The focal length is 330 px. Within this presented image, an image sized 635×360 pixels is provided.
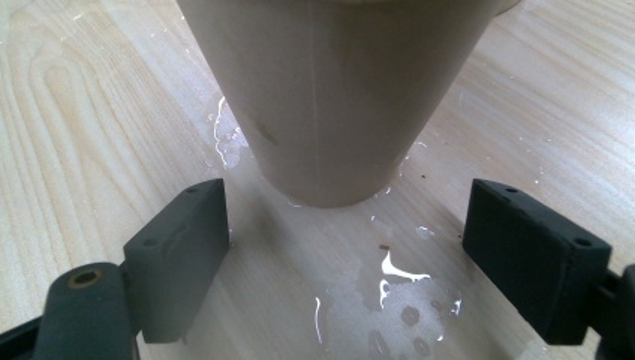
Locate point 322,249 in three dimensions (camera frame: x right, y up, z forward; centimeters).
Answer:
(0.2, -2.2, 10.4)

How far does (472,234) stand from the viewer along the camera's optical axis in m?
0.087

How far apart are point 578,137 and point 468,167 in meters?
0.048

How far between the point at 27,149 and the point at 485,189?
0.160 metres

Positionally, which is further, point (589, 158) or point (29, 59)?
point (29, 59)

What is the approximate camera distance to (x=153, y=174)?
0.118m

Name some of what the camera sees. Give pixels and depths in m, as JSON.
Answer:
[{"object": "cup", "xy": [330, 98], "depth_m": 0.056}, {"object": "puddle", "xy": [390, 273], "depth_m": 0.100}]

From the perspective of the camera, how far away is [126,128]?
128 mm

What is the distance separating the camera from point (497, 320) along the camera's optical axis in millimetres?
93

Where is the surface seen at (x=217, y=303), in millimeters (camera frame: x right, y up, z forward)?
(-29, -37, 96)

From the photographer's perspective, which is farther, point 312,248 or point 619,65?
point 619,65

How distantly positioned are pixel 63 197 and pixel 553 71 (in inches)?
7.97

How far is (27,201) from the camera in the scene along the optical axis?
0.371 ft

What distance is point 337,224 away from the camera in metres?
0.108

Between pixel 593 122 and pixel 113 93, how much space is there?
0.197 meters

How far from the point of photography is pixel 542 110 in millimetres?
131

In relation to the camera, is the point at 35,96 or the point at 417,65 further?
the point at 35,96

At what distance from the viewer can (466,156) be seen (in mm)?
120
